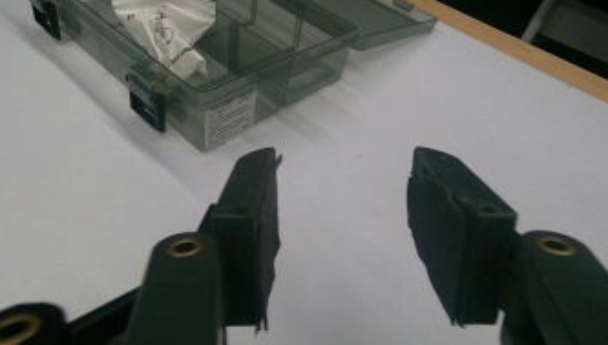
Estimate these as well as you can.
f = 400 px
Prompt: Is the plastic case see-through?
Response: Yes, the plastic case is see-through.

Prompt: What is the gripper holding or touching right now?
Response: The gripper isn't holding anything.

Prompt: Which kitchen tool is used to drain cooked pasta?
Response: A colander

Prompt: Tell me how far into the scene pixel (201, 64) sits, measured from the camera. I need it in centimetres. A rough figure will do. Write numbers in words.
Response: twenty-two centimetres

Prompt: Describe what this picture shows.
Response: A dark two-jawed gripper is open above a white tabletop, with an open see-through grey plastic case holding a crumpled white packet beyond it.

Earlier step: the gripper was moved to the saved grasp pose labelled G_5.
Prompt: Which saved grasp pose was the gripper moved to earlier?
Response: Grasp pose G_5

